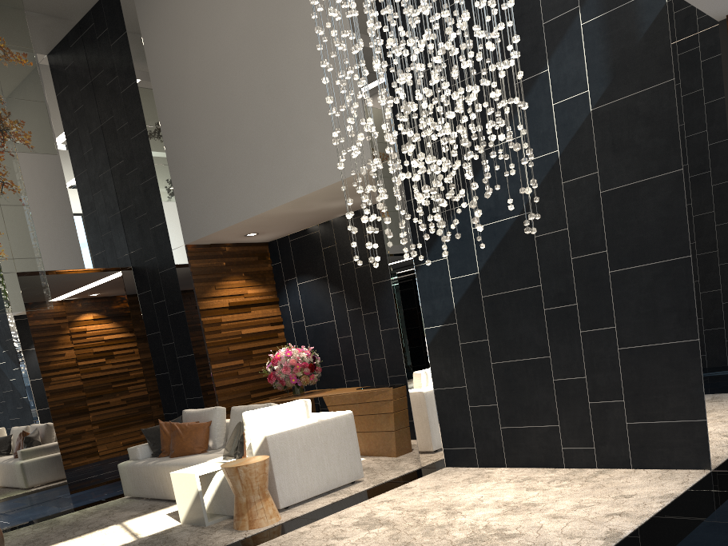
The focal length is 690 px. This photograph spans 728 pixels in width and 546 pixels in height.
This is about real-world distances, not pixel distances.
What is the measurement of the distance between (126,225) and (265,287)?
2037 millimetres

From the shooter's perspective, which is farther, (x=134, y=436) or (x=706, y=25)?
(x=134, y=436)

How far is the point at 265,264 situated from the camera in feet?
31.7

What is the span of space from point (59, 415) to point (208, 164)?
572 centimetres

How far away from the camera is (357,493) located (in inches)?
226

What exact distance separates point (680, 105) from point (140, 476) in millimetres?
5862

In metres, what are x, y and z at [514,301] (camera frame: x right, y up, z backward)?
(1.21, -0.23, -5.67)

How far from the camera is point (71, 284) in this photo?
10.4 meters

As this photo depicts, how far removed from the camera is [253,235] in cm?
902

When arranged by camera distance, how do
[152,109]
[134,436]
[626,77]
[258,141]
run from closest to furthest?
[626,77] → [258,141] → [152,109] → [134,436]

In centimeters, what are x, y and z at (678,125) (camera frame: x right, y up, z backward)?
(204, 92, -483)

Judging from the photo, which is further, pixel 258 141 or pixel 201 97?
pixel 201 97

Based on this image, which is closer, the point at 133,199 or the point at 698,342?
the point at 698,342

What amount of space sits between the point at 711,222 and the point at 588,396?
1462 mm

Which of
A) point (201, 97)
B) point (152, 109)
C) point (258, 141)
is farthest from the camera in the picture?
point (152, 109)

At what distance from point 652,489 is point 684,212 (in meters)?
1.84

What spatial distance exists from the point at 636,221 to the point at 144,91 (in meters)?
6.38

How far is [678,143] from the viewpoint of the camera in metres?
4.82

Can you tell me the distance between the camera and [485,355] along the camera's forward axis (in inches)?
231

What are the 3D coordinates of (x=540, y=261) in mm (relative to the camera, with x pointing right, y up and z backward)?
(1365, 75, -5509)

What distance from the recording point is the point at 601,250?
5.17m

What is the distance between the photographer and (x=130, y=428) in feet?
40.0

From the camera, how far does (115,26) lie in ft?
30.9
